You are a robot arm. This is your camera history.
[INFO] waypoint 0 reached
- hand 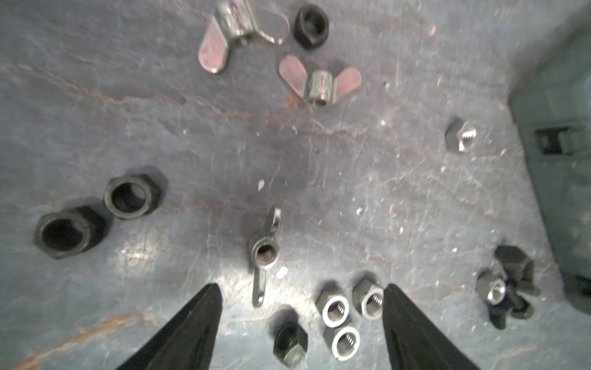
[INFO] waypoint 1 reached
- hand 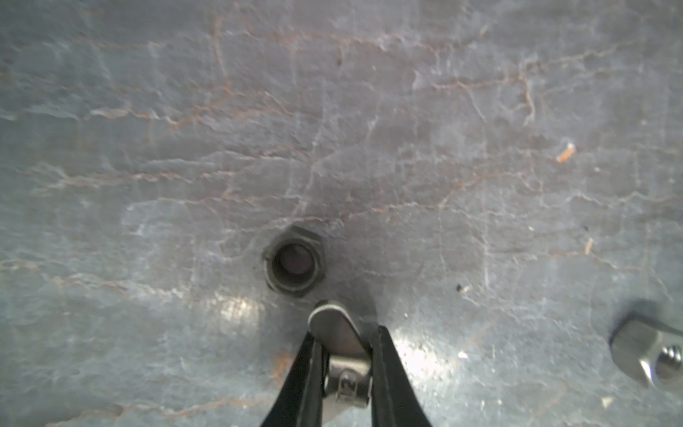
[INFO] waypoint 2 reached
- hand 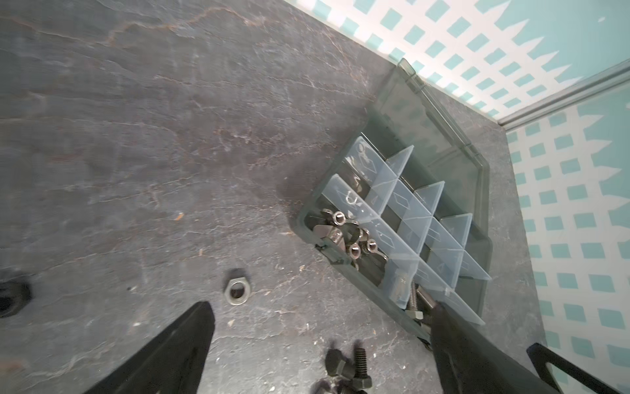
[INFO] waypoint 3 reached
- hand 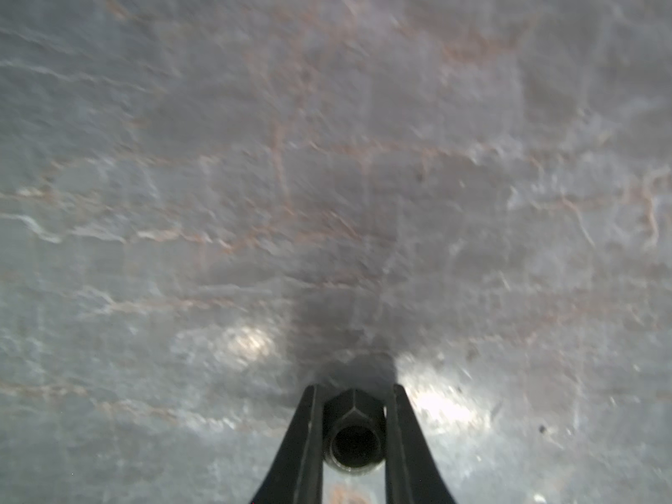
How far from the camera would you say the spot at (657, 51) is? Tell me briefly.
Estimated at 0.074 m.

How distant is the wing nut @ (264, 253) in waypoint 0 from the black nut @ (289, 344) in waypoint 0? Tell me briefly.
Looks like 0.059 m.

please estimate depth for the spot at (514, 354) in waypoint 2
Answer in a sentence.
It's roughly 0.410 m from the lens.

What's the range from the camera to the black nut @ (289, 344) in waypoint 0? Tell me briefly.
Looks like 0.132 m.

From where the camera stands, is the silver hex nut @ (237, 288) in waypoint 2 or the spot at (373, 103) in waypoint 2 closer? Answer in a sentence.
The silver hex nut @ (237, 288) in waypoint 2 is nearer the lens.

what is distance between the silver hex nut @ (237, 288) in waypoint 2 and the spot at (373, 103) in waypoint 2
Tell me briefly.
About 0.338 m, straight-line.

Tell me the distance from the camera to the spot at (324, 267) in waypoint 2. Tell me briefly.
0.278 m or so.

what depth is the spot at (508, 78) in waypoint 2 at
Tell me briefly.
0.510 m.

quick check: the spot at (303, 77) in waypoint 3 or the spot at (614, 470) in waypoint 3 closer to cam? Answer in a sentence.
The spot at (303, 77) in waypoint 3 is nearer the lens.

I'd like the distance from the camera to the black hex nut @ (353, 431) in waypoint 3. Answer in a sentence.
The depth is 0.091 m.

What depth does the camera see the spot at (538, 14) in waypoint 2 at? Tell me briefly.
0.385 m or so.

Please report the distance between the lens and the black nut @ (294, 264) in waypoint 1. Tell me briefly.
Roughly 0.087 m from the viewpoint.

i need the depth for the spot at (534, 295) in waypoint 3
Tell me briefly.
0.090 m.

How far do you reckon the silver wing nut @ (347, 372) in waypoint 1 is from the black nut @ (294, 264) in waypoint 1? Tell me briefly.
approx 0.039 m

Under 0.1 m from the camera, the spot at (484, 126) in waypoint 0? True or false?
False

